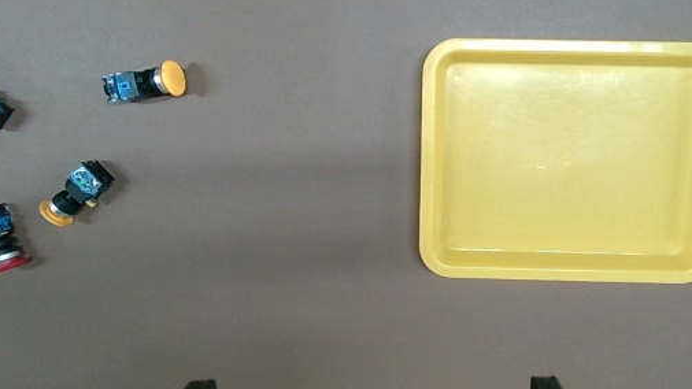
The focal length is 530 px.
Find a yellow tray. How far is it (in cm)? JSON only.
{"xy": [577, 156], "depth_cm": 60.0}
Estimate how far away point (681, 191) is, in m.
0.604
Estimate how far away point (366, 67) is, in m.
0.591
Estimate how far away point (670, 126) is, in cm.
59.0
